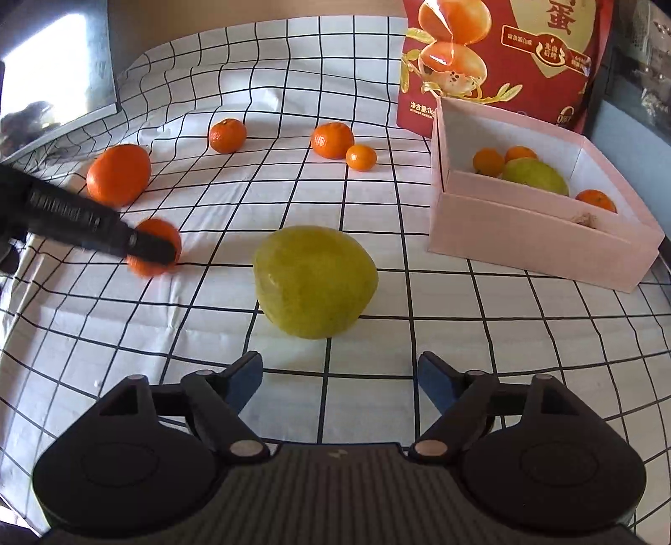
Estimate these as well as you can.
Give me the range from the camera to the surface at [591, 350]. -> Roughly 15.7 centimetres
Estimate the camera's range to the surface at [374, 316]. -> Roughly 18.6 centimetres
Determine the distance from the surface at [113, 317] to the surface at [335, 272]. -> Roughly 17.7 centimetres
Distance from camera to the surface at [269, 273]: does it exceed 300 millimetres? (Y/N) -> N
